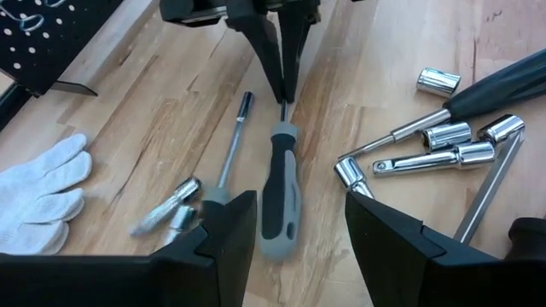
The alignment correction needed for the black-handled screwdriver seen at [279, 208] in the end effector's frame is 0.8 centimeters left and 4.1 centimeters down.
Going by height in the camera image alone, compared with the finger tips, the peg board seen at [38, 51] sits higher.
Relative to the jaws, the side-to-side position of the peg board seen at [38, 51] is 30.0 centimeters left.
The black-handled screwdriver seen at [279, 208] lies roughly 7.7 centimeters from the fingertips.
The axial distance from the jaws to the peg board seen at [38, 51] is 26.0 centimeters.
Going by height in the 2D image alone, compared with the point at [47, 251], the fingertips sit higher.
